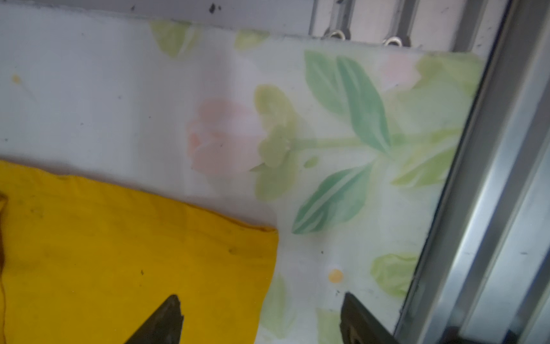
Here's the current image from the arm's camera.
How far back from the lens is point (320, 323)?
Along the camera's viewing axis, point (320, 323) is 12.9 cm out.

Could you tell me how far apart point (320, 323) and point (480, 224) really are?
Between point (320, 323) and point (480, 224), the distance is 9.8 cm.

How far would I have to move to get from point (225, 70) to point (262, 65) in a straight line?
Point (225, 70) and point (262, 65) are 1.9 cm apart.

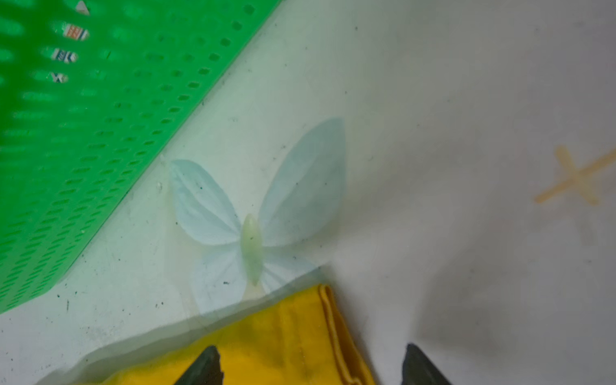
How far back from the lens is point (273, 381)?
Along the camera's viewing axis, point (273, 381) is 11.3 cm out.

Could you tell me how far apart point (292, 185) and point (564, 91) really are?
Between point (292, 185) and point (564, 91), the distance is 9.6 cm.

How far would I have to move to get from point (413, 83) to point (16, 97) in a straight line?
Point (413, 83) and point (16, 97) are 11.7 cm apart.

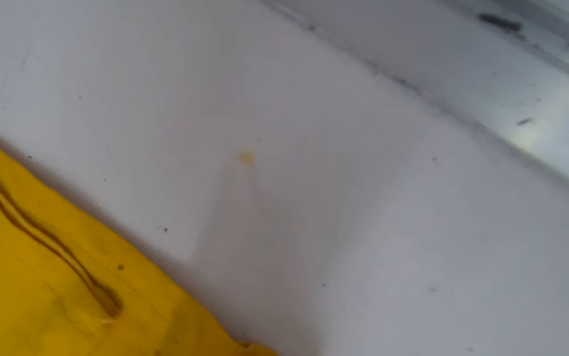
How far back from the lens is point (433, 184)?
Along the camera's viewing axis, point (433, 184) is 11.6 cm out.

Could you tell me how far apart point (72, 211) and point (433, 184) really are?
Between point (72, 211) and point (433, 184), the distance is 11.5 cm.

How far would I have to move to get from point (359, 84) to point (34, 27) in a straight line?
Point (359, 84) and point (34, 27) are 11.0 cm apart.

